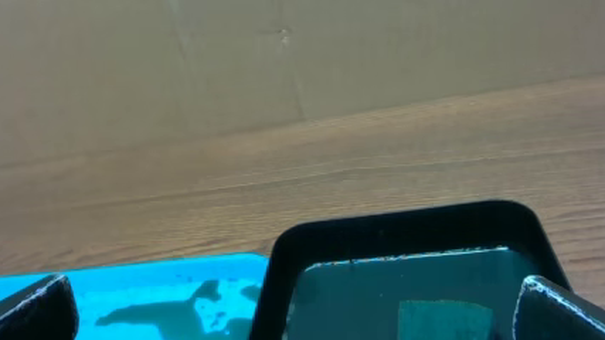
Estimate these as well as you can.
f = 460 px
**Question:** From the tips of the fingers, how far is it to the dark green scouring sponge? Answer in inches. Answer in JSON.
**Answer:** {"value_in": 7.7}

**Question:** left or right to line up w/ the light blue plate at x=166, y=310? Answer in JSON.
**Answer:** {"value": "left"}

